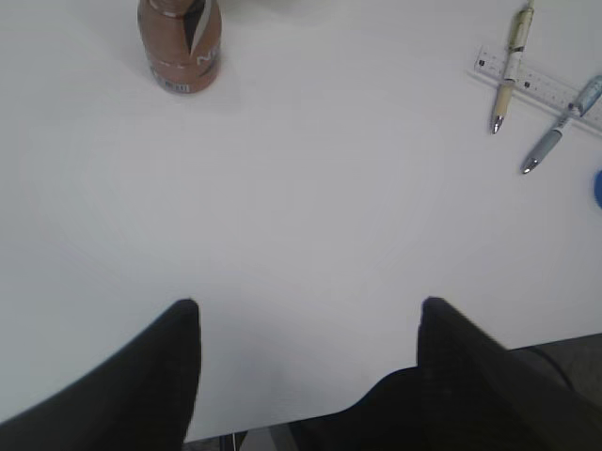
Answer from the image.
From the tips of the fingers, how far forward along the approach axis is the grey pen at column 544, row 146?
~34.9 centimetres
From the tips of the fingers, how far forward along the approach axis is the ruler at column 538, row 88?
~38.2 centimetres
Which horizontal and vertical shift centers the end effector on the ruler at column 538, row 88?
right by 23.3 centimetres / up by 1.8 centimetres
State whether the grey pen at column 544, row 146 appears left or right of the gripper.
right
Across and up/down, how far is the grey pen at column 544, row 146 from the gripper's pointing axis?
right by 23.2 centimetres / down by 3.3 centimetres
